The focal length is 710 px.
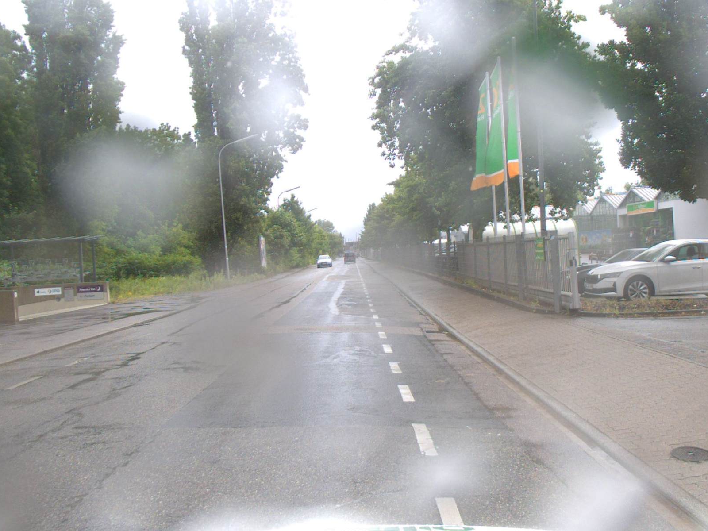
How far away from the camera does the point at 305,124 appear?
65.5 meters

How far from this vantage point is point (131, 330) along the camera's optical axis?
64.5 ft

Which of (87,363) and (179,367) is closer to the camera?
(179,367)

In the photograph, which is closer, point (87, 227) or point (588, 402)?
point (588, 402)

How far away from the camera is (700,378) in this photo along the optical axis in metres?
7.61

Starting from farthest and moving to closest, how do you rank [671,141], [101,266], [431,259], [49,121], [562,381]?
[101,266] → [49,121] → [431,259] → [671,141] → [562,381]

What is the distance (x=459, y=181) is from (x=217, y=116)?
40.1m

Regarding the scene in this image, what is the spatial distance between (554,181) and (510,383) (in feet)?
65.1

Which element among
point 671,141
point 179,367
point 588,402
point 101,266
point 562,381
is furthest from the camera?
point 101,266

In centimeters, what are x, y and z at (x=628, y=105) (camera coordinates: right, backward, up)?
(615, -1580, 342)

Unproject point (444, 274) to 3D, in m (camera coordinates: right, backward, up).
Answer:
(4.31, -33.97, -0.42)

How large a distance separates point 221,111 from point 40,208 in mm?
20650

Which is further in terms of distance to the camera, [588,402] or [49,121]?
[49,121]

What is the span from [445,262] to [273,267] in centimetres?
3702

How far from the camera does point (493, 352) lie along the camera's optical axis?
1138cm

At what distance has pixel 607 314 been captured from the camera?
46.8 ft

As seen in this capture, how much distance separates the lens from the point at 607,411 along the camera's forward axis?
6777mm

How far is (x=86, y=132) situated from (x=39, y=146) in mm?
4268

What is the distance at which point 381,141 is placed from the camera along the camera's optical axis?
92.1ft

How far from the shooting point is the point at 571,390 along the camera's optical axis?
26.0 ft

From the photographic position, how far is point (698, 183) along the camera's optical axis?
15.1 metres

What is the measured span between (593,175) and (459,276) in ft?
21.4

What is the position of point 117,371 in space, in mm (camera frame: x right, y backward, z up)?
(-3483, -10708, -1485)
